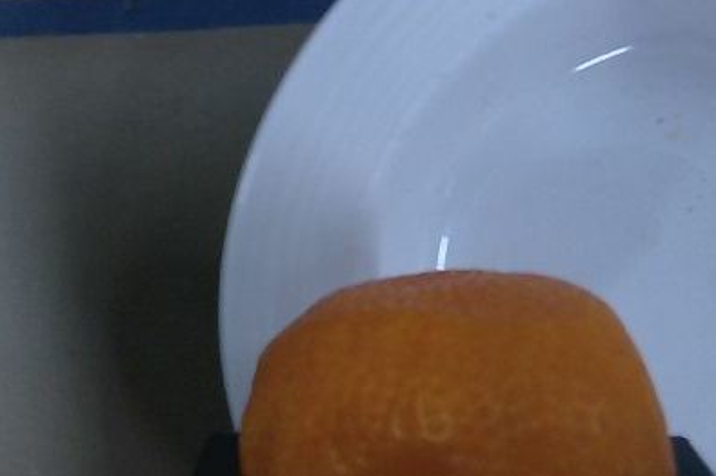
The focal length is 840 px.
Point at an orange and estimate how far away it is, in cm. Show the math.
Location: (455, 442)
Edges: (240, 437), (667, 437)
Size in the image = 667 - 240 = 427 px
True size ≈ 6.8 cm
Depth = focal length × true size / size in the image = 840 × 6.8 / 427 = 13.4 cm
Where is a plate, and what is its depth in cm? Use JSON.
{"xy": [649, 73], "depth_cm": 20.3}
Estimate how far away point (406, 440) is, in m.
0.122
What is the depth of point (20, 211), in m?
0.209
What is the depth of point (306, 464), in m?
0.124
